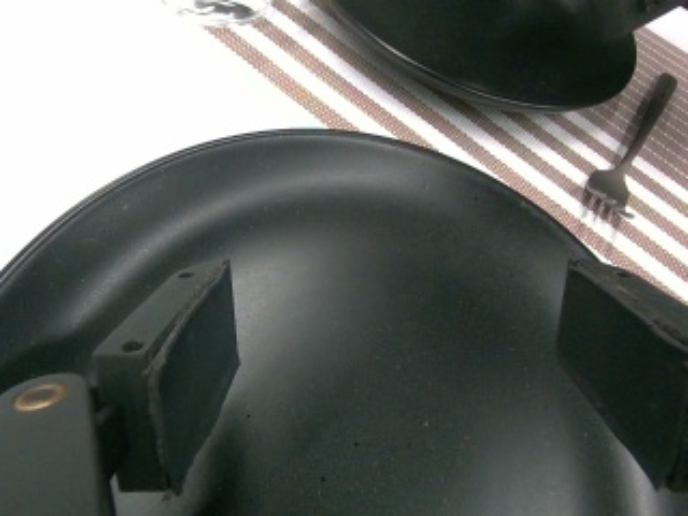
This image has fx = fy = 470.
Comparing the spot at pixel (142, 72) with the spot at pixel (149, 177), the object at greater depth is the spot at pixel (142, 72).
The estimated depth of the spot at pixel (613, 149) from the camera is 27 cm.
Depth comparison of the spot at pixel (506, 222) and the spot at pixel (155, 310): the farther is the spot at pixel (506, 222).
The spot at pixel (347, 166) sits 17 cm from the camera.
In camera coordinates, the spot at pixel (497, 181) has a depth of 18 cm.
